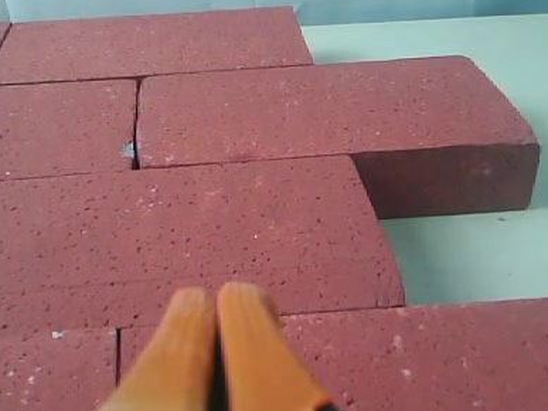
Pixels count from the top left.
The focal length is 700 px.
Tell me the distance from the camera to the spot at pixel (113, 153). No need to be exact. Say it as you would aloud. four hundred four millimetres
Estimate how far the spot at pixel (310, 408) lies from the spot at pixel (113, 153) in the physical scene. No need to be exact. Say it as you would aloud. three hundred forty millimetres
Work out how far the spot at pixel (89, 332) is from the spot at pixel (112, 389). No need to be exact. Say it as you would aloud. thirty-one millimetres
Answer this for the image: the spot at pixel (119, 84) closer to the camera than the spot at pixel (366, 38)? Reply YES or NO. YES
